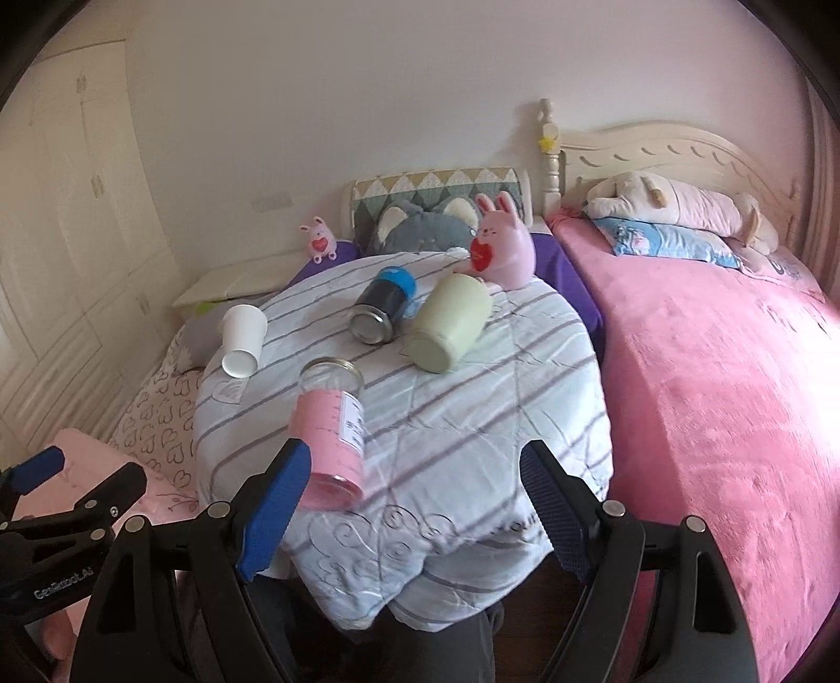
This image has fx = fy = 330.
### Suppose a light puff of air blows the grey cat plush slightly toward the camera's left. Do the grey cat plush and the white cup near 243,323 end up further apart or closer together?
Closer together.

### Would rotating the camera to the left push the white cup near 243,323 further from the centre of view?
No.

